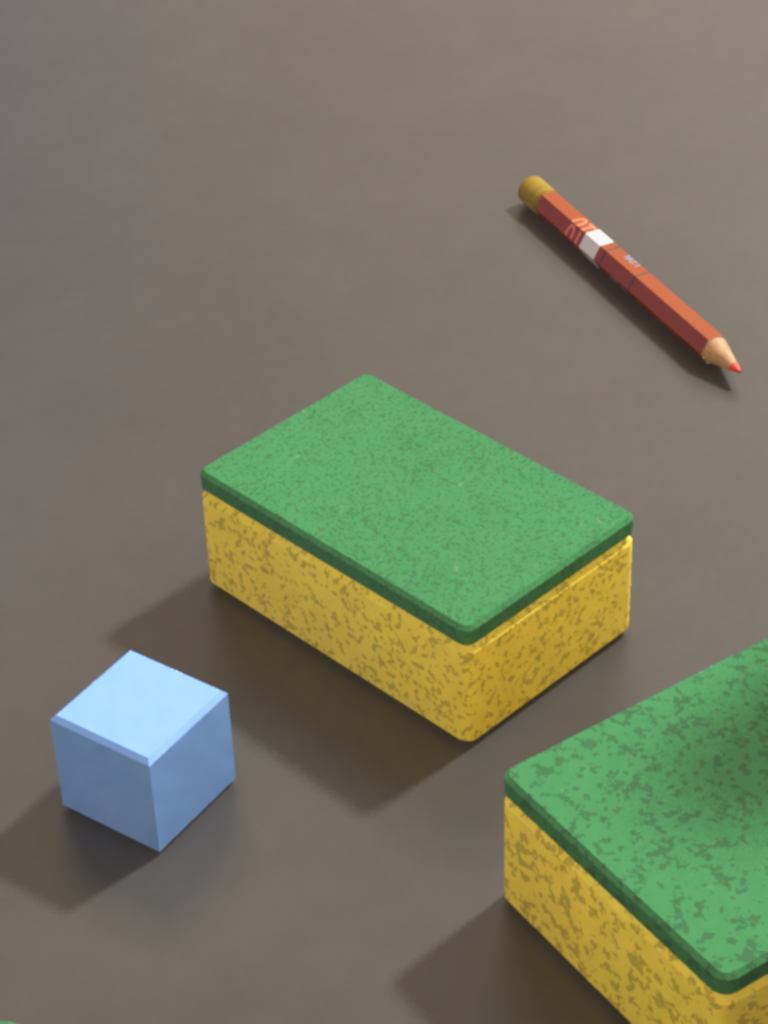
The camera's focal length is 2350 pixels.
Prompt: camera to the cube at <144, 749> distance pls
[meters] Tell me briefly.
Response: About 0.513 metres.

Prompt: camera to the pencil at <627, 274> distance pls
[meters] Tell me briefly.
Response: About 0.704 metres.

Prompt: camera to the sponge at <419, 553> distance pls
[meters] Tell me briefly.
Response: About 0.552 metres.

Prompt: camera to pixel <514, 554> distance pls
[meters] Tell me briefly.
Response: About 0.551 metres.

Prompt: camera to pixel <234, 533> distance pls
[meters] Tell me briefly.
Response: About 0.582 metres.

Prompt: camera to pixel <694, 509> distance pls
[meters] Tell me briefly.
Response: About 0.623 metres.

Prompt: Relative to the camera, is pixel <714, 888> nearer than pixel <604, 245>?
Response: yep

